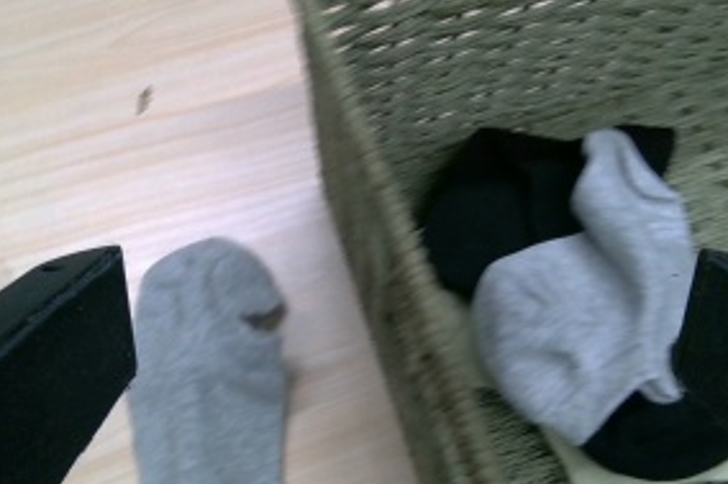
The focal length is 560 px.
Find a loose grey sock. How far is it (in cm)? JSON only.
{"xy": [211, 408], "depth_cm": 21.9}
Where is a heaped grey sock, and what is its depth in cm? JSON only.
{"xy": [578, 318], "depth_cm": 20.2}
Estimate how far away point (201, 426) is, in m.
0.215
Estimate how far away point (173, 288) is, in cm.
23.9
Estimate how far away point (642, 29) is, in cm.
23.4
